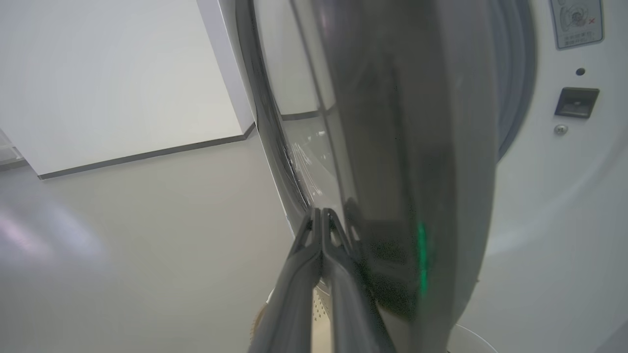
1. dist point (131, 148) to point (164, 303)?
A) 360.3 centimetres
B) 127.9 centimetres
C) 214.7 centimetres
B
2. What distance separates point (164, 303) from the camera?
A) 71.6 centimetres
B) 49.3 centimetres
A
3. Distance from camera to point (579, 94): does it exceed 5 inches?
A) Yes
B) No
A
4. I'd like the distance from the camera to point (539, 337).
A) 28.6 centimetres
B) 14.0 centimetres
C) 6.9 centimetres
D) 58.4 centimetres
A
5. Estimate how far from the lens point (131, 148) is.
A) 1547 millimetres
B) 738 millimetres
A
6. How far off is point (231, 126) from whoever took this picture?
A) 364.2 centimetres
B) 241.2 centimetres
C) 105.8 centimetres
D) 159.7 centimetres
D
